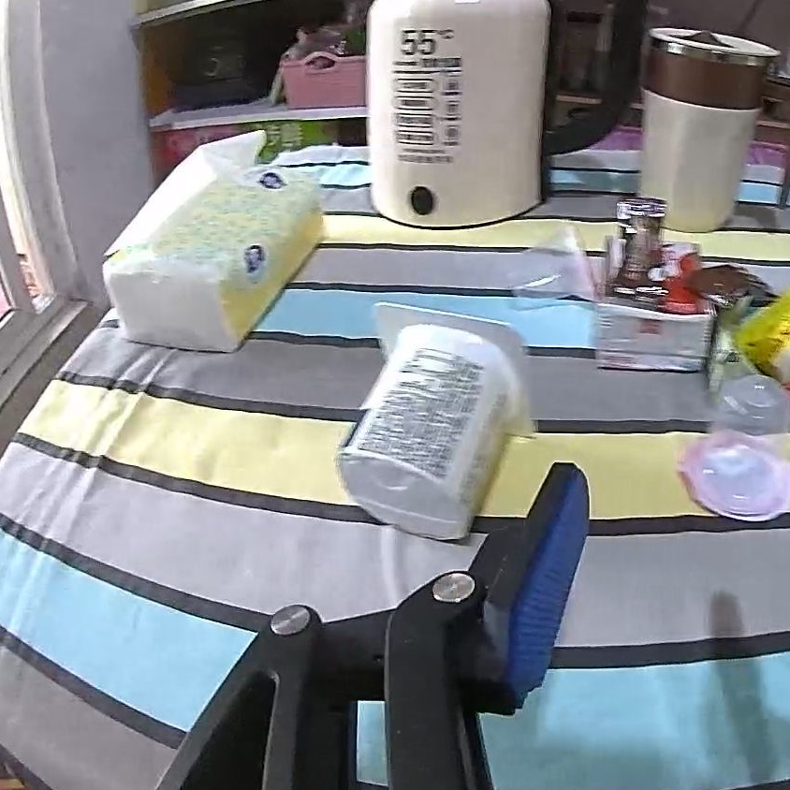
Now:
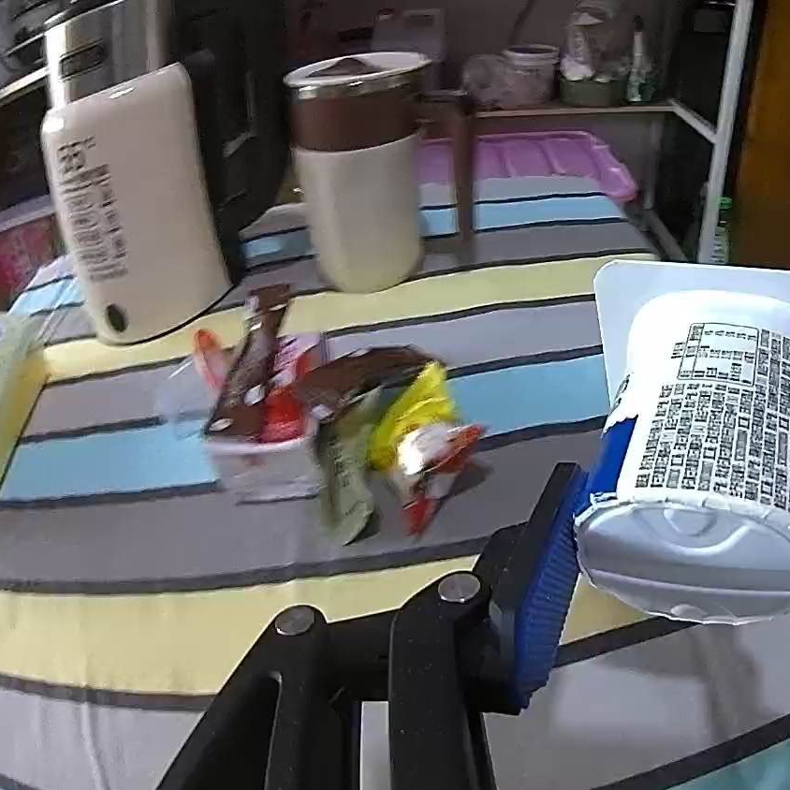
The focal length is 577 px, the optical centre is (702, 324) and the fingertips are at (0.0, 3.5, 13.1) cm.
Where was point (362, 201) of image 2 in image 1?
[711, 153]
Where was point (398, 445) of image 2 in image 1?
[784, 337]
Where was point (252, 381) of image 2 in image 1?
[649, 264]
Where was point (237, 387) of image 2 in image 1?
[637, 264]
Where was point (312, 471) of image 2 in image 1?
[700, 347]
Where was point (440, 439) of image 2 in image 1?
out of view
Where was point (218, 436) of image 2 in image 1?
[623, 299]
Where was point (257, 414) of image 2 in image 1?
[660, 290]
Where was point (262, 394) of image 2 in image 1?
[662, 276]
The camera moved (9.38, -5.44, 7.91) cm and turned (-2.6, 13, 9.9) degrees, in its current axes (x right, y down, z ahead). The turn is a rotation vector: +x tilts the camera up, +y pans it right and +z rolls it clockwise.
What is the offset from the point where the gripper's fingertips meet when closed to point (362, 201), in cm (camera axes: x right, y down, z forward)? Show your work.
Match in image 1: (711, 153)
Lens distortion: too large to triangulate
Estimated depth: about 28.4 cm
Right of the camera: about -19.5 cm
Down from the camera: about -7.0 cm
Offset = (right, down, depth) - fingertips = (-19.5, -7.0, 28.4) - (0.0, 3.5, 13.1) = (-19.5, -10.5, 15.3) cm
Between the fingers? no
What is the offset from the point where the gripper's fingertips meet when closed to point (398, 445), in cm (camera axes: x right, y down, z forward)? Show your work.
Match in image 1: (784, 337)
Lens distortion: too large to triangulate
Estimated depth: about 19.8 cm
Right of the camera: about -11.8 cm
Down from the camera: about 4.7 cm
Offset = (right, down, depth) - fingertips = (-11.8, 4.7, 19.8) - (0.0, 3.5, 13.1) = (-11.8, 1.2, 6.7) cm
Between the fingers? no
